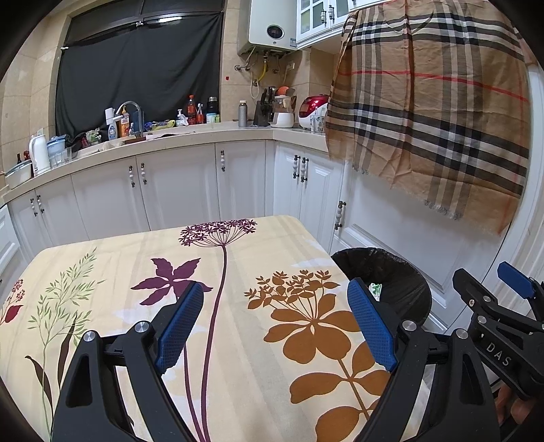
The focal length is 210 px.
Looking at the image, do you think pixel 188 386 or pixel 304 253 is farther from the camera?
pixel 304 253

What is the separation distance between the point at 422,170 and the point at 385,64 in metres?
0.30

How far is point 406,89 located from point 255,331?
0.58 metres

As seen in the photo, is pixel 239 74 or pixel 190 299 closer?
pixel 190 299

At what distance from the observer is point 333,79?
0.51m

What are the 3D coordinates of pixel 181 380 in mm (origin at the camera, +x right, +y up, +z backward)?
(-100, -163, -161)

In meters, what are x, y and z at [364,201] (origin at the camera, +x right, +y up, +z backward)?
(0.303, 0.091, -0.659)

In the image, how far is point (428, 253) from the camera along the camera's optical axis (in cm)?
45.8

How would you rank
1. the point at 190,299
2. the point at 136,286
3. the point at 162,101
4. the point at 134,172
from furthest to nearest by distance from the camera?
the point at 162,101
the point at 134,172
the point at 136,286
the point at 190,299

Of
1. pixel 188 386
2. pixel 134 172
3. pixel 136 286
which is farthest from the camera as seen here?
pixel 134 172

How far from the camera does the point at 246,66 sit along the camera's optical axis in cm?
126.8

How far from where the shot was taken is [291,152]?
3.330 ft

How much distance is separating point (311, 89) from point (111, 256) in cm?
151.6

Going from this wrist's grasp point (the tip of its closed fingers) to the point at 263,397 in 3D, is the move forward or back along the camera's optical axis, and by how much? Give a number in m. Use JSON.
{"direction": "forward", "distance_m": 0.026}

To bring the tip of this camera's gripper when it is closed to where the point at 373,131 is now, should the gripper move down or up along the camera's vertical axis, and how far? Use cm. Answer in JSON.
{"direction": "up", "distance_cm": 30.7}

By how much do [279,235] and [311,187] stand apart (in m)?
0.56

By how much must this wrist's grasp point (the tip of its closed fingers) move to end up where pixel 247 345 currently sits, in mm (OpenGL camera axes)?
(-31, -101, -83)

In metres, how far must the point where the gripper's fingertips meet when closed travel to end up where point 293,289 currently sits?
0.17

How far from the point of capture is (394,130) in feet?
1.39

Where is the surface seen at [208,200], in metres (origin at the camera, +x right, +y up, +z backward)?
(-0.385, 0.159, -1.160)

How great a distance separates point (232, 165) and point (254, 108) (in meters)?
0.70

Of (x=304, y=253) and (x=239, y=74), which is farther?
(x=239, y=74)

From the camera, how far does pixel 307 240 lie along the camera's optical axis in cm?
40.4

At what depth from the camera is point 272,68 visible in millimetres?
1343

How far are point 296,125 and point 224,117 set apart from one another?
23.28 inches

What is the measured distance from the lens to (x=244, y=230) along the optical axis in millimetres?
440

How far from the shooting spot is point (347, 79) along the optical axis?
515 millimetres
